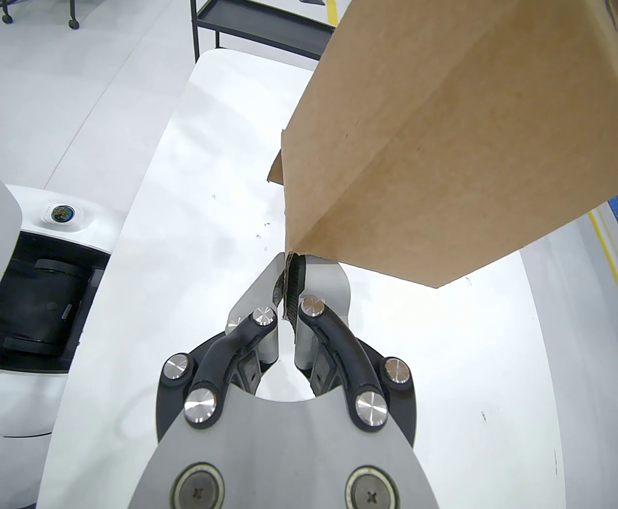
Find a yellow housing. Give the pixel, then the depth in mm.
I don't see the yellow housing anywhere in the frame.
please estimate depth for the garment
This photo doesn't show any garment.
How long would a straight line from pixel (109, 246) to pixel (111, 310) be?
Measured point to point, pixel (109, 246) and pixel (111, 310) are 444 mm apart.
Range to the black metal cart?
The depth of the black metal cart is 994 mm.
